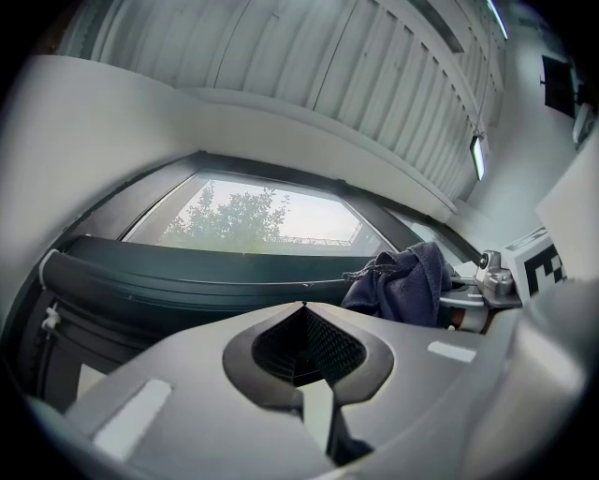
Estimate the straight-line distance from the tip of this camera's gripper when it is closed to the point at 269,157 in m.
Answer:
0.87

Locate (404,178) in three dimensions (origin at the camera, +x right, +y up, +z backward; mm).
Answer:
(976, 556, -1115)

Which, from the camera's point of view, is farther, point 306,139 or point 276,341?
point 306,139

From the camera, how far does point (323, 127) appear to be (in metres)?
0.79

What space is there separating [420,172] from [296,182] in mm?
1739

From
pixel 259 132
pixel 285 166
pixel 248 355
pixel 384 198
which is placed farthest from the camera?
pixel 384 198

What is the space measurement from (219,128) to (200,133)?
0.11m

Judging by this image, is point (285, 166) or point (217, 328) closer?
point (217, 328)

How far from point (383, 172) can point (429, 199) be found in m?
1.01

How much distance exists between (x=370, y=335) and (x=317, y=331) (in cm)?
3.7

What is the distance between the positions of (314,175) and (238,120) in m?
0.57

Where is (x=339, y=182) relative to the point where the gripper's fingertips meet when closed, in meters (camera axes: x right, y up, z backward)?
(0.258, 0.444, -0.844)

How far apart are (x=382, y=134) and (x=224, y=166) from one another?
1362 mm

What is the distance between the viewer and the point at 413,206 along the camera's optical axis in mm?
1400

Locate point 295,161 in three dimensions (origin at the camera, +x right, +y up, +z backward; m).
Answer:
(-0.042, 0.472, -0.824)

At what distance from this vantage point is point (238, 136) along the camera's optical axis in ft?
2.12

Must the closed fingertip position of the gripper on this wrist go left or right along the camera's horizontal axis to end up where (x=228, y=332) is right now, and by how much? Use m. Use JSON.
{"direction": "left", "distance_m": 0.047}

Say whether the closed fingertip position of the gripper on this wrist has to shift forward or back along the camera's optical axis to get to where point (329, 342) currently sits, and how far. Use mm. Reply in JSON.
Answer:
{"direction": "back", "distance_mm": 35}

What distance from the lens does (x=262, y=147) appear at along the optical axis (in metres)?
0.72

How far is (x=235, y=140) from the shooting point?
25.76 inches

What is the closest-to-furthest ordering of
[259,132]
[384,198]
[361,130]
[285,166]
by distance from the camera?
[259,132] → [285,166] → [361,130] → [384,198]

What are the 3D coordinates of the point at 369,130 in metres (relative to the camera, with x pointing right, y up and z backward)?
(0.594, 0.940, -1.008)

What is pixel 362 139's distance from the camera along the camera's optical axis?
0.91 metres

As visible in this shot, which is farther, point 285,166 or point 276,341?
point 285,166

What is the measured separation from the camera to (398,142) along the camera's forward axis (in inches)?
44.23

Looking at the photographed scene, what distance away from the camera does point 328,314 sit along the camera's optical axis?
3.37 inches

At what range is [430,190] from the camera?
52.25 inches
